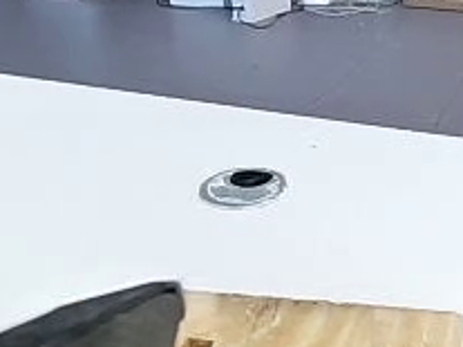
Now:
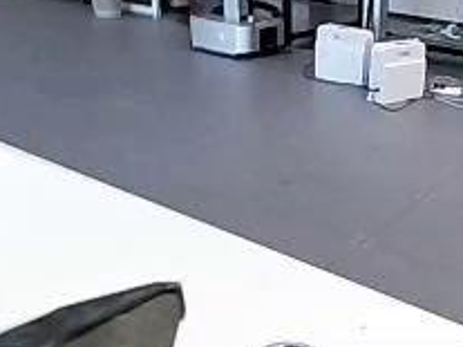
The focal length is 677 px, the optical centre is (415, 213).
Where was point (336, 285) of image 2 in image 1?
[271, 115]
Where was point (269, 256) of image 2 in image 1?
[189, 102]
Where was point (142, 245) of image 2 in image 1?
[38, 114]
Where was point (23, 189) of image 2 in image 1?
out of view
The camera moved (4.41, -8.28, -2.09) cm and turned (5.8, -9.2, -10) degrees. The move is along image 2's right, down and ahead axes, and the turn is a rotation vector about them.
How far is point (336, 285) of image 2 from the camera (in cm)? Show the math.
In image 1: (271, 115)
Lens distortion: small
Without the rotation = (271, 115) rotated by (-5.8, 9.2, 10) degrees = (395, 172)
Parallax in y = 172 − 285 = -113 px
Pixels from centre = 172 − 213 = -41 px
Depth = (focal length × move down − pixels from centre × move ahead) ÷ parallax = (677 × (-8.28) − (-41) × (-2.09)) ÷ (-113) = (-5605.56 − 85.69) ÷ (-113) = -5691.25 ÷ (-113) = 50.4 cm
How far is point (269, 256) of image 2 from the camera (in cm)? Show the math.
In image 1: (189, 102)
Lens distortion: small
Without the rotation = (189, 102) rotated by (-5.8, 9.2, 10) degrees = (322, 148)
Parallax in y = 148 − 256 = -108 px
Pixels from centre = 148 − 213 = -65 px
Depth = (focal length × move down − pixels from centre × move ahead) ÷ parallax = (677 × (-8.28) − (-65) × (-2.09)) ÷ (-108) = (-5605.56 − 135.85) ÷ (-108) = -5741.41 ÷ (-108) = 53.2 cm
